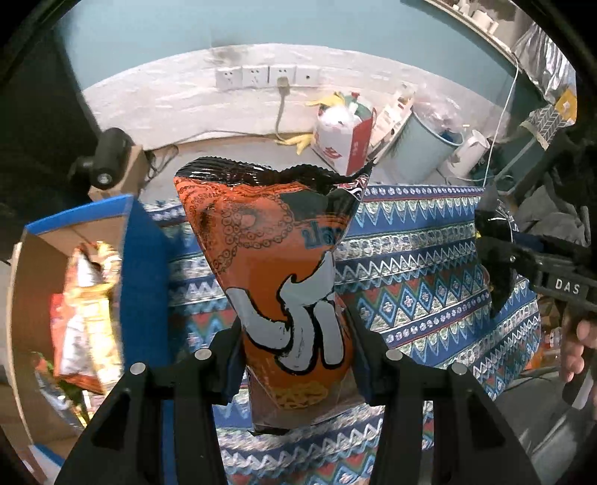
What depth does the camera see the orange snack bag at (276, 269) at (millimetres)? The camera is 89 mm from the orange snack bag at (276, 269).
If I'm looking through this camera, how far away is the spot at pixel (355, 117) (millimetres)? Roughly 589 mm from the viewpoint.
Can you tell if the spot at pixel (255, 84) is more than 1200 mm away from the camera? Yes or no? No
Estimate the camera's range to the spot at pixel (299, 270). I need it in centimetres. Close to 8.9 cm.
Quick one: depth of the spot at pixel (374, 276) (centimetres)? Roughly 28.8 cm from the viewpoint.
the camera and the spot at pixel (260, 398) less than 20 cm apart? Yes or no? Yes
